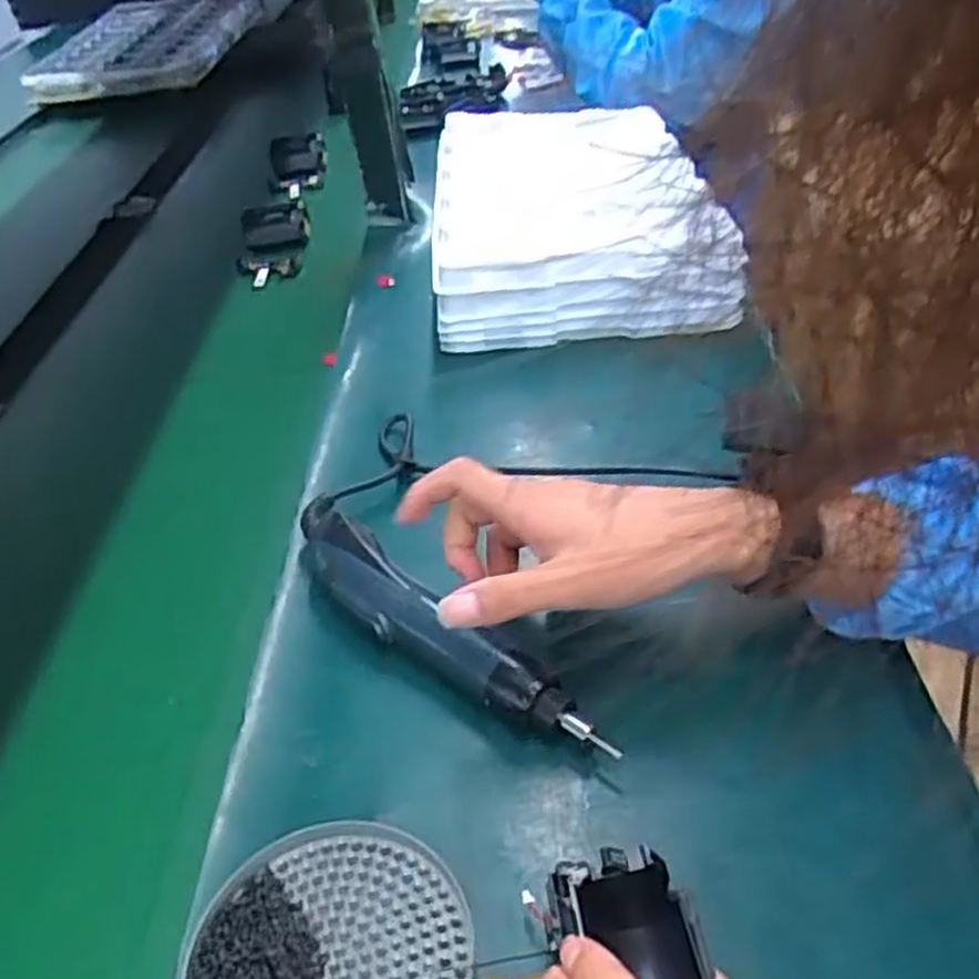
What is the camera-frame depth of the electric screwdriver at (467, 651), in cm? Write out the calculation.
Opposite edges: (306, 507), (619, 758)
Real span across the view ~ 22.2 cm
Span in pixels = sqrt((619 - 306)**2 + (758 - 507)**2) = 401 px
Focal length ~ 870 px
Distance from the camera = focal length * real span / span in pixels = 870 * 22.2 / 401 = 48.2 cm
